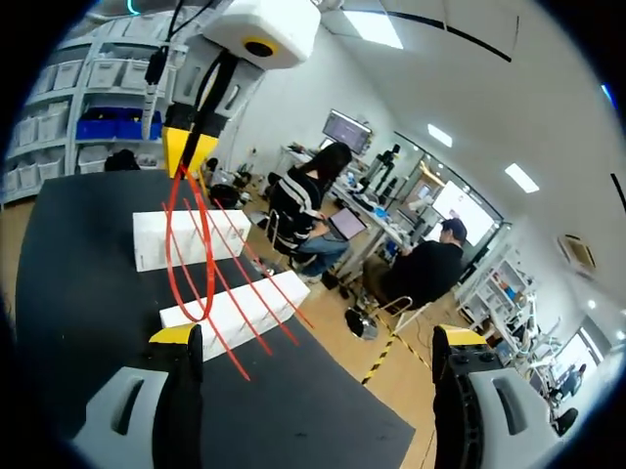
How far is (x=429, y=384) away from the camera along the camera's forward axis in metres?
1.418

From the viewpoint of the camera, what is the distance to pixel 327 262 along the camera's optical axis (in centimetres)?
166.0

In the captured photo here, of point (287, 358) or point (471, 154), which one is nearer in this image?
point (287, 358)

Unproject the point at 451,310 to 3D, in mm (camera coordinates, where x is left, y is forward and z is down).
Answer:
(-2504, 3129, 1336)

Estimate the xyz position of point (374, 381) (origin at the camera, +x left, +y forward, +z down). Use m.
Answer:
(-0.423, 1.250, 1.079)

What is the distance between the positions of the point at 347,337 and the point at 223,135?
2.641 metres

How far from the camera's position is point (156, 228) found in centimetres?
29.5

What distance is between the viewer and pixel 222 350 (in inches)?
11.39

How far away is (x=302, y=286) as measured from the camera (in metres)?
0.402

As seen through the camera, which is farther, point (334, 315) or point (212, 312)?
point (334, 315)

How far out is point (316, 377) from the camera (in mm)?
359

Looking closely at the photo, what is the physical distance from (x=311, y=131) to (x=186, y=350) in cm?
372.8

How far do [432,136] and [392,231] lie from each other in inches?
150.44

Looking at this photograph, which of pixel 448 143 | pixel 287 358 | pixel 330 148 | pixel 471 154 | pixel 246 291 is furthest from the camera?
pixel 448 143

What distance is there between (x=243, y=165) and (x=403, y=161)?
4.362 m

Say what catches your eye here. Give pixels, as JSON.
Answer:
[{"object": "tape", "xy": [209, 256]}]

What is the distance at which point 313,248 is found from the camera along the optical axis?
136.9cm

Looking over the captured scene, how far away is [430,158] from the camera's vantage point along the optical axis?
15.792 ft
